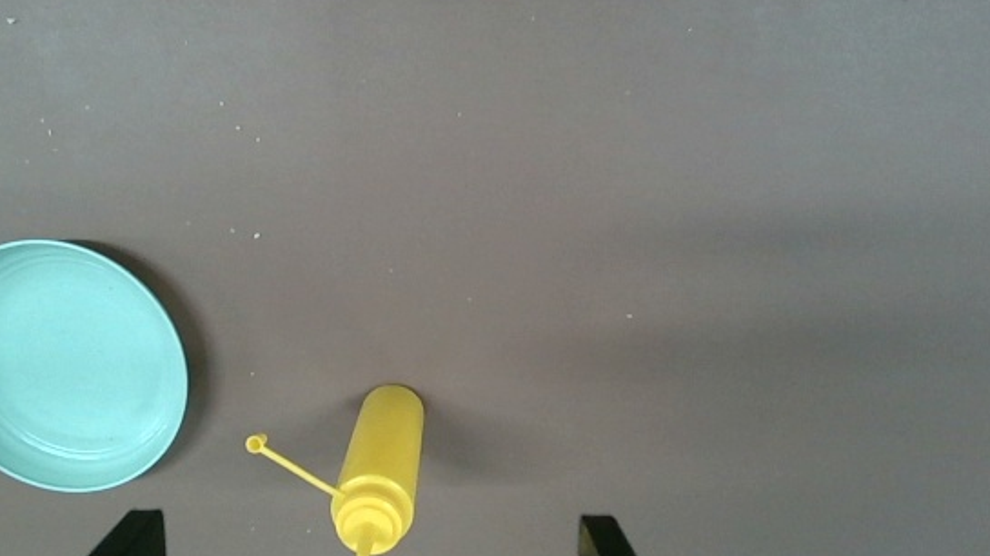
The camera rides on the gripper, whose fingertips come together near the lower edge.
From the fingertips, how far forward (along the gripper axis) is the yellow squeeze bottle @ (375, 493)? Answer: 22.0 centimetres
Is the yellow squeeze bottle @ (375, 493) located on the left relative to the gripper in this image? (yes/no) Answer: yes
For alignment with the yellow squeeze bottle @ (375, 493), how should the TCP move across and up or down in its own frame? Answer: left by 1.6 centimetres, down by 8.9 centimetres
